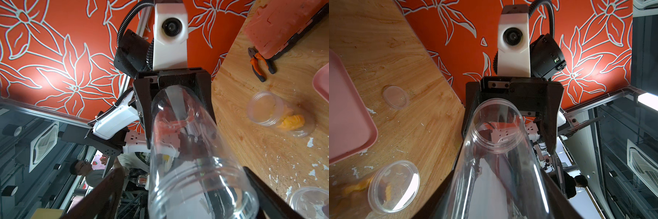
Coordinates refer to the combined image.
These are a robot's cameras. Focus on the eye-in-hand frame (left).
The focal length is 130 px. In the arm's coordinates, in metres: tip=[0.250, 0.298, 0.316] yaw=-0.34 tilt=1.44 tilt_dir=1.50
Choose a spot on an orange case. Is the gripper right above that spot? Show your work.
Orange case: at (291, 17)
Going straight down, the gripper lands at: (322, 203)
Offset right in the image ≈ 0.141 m (measured parallel to the ground, though from here the point appears left of the landing spot)
Offset up in the image ≈ 0.343 m
Image right, in the arm's axes = (cos(yaw), sin(yaw)) = (cos(-0.34), sin(-0.34)) = (0.943, -0.333)
Image up, in the arm's axes = (-sin(yaw), cos(yaw)) = (0.333, 0.943)
Move = offset right × image right + offset up × image up = 0.141 × (0.943, -0.333) + 0.343 × (0.333, 0.943) = (0.247, 0.276) m
Target = tip + move = (0.250, 0.298) + (0.247, 0.276) = (0.497, 0.574) m
Distance to move = √(0.247² + 0.276²) = 0.370 m
Lined up (within 0.02 m)? 0.370 ≥ 0.02, so no
